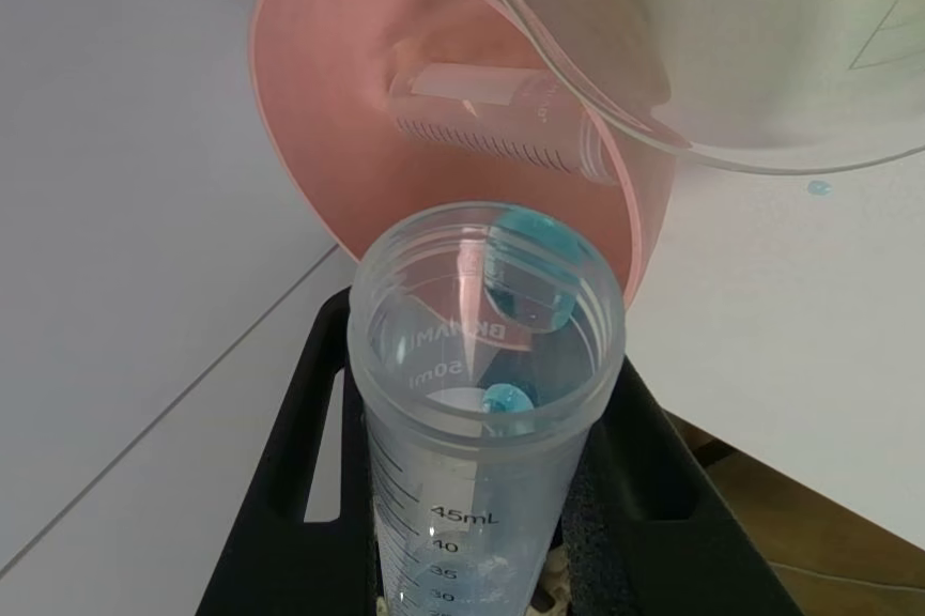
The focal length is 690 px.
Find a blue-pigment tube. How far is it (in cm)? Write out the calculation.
Location: (476, 422)
Opposite edges: (366, 421), (596, 421)
Size in the image = 596 − 366 = 230 px
Real size ≈ 3.0 cm
Depth = focal length × real size / size in the image = 690 × 3.0 / 230 = 9.0 cm
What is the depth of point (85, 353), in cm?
32.5
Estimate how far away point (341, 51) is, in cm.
25.4
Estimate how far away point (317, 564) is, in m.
0.07
